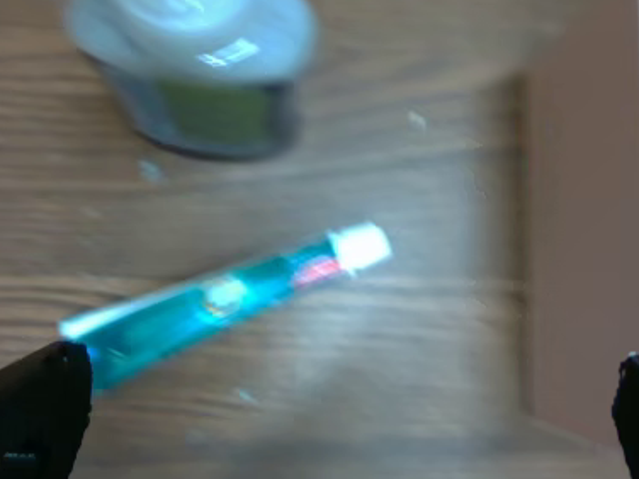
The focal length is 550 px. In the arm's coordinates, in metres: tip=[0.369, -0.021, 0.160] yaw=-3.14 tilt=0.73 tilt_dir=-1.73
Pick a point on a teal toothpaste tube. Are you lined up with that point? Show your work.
Teal toothpaste tube: pixel (141, 330)
Where the gripper would land, going straight down: (295, 345)
Offset right in the picture ≈ -0.067 m
Offset up in the picture ≈ 0.006 m
Picture right, in the arm's axes = (cos(yaw), sin(yaw)) = (cos(-3.14), sin(-3.14)) = (-1.000, -0.002)
Picture up, in the arm's axes = (-sin(yaw), cos(yaw)) = (0.002, -1.000)
Move = offset right × picture right + offset up × picture up = -0.067 × (-1.000, -0.002) + 0.006 × (0.002, -1.000) = (0.067, -0.006) m
New position = tip + move = (0.369, -0.021) + (0.067, -0.006) = (0.436, -0.027) m
Distance to move = √(0.067² + (-0.006)²) = 0.067 m
Lined up (within 0.02 m)? 0.067 ≥ 0.02, so no
